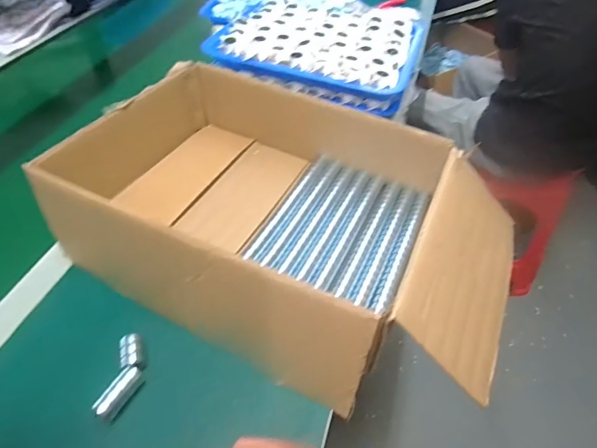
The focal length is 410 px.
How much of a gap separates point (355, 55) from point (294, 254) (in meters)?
0.343

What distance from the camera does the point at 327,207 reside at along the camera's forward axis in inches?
21.61

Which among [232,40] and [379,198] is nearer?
[379,198]

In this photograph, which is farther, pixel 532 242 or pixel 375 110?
pixel 532 242

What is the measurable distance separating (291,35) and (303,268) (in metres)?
0.413

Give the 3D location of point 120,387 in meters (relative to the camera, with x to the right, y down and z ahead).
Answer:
(-0.166, 0.153, 0.427)

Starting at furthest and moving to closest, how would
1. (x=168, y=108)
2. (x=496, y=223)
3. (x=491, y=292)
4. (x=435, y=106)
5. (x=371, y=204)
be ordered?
(x=435, y=106), (x=168, y=108), (x=371, y=204), (x=496, y=223), (x=491, y=292)

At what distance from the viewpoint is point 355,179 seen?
581 mm

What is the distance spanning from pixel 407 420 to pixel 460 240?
81.8 centimetres

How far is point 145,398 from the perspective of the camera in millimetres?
436

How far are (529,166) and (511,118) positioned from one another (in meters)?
0.157

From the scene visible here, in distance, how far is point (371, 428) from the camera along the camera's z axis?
3.542 ft

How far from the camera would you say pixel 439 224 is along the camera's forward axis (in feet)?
1.359

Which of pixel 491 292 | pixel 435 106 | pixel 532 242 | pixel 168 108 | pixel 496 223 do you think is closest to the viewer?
pixel 491 292

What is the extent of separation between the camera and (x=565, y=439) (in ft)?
3.575

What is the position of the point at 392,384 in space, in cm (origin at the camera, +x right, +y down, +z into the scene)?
(25.5, 42.1, 109.8)

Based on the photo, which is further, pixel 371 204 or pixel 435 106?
pixel 435 106

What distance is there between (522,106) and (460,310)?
729mm

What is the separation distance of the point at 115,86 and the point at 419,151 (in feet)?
3.367

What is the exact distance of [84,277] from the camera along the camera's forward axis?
0.547 meters

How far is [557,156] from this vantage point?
98.1 cm

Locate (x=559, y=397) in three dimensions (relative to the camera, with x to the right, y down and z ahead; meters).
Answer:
(0.748, 0.493, 1.134)

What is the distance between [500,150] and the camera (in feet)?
3.265
